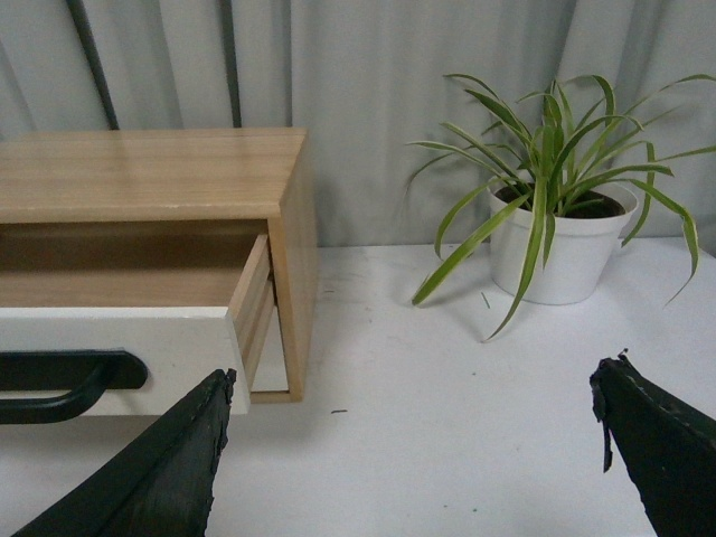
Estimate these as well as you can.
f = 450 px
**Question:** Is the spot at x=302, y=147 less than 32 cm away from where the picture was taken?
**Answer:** No.

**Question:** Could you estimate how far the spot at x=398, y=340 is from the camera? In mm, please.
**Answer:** 518

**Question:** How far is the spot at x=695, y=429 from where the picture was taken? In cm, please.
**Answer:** 7

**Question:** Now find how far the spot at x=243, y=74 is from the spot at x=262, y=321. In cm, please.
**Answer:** 37

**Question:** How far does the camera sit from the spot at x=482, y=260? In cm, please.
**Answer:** 67

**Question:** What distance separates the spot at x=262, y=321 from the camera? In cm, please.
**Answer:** 33

